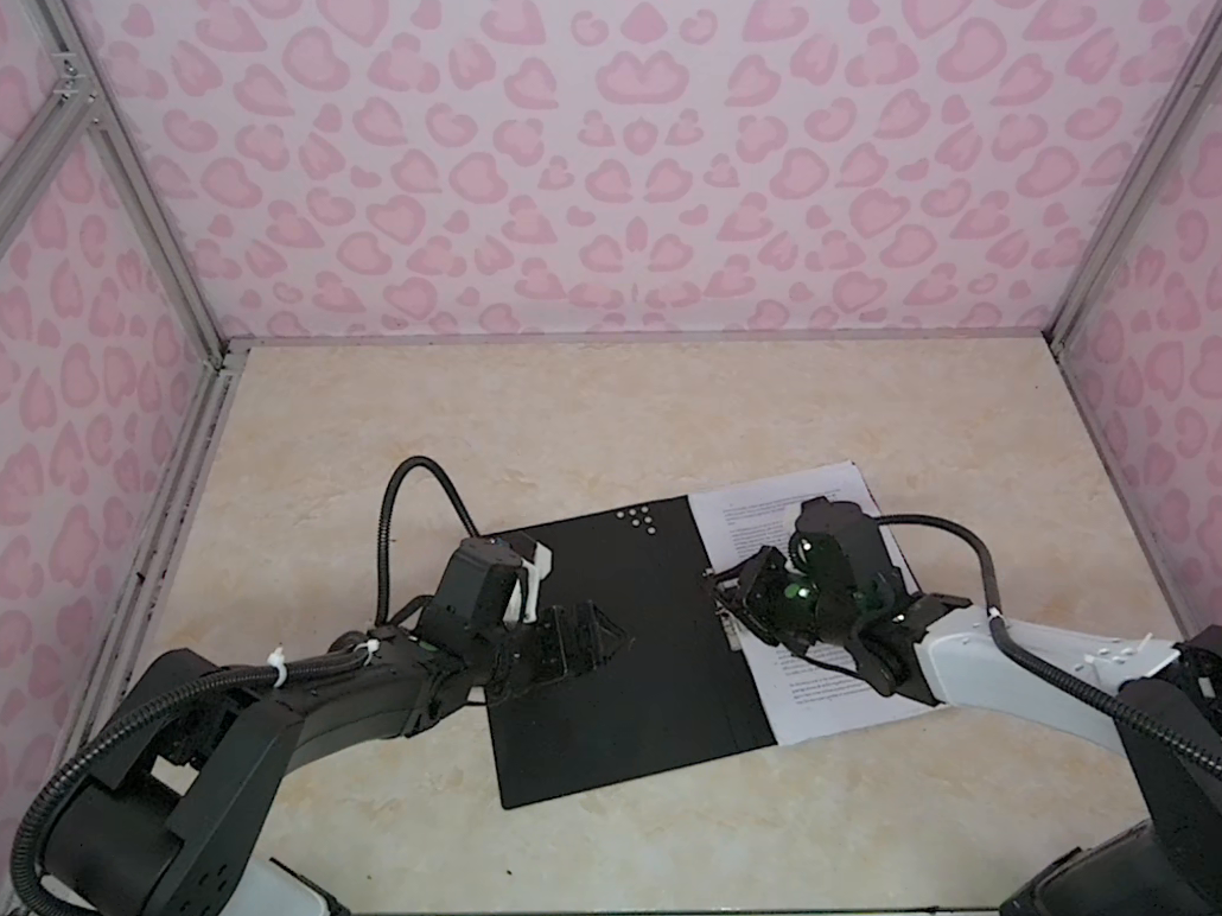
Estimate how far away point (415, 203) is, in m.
1.106
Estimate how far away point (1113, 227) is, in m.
1.112
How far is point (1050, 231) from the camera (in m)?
1.143
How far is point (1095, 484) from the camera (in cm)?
107.6
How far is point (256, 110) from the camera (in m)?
1.004
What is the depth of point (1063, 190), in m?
1.095
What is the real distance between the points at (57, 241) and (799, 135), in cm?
82.8
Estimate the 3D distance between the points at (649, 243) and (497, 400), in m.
0.287
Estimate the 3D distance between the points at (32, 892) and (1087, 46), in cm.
114.7
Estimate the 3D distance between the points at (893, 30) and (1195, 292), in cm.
46.2
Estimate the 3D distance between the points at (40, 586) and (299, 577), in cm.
25.2
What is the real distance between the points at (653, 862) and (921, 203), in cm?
82.3
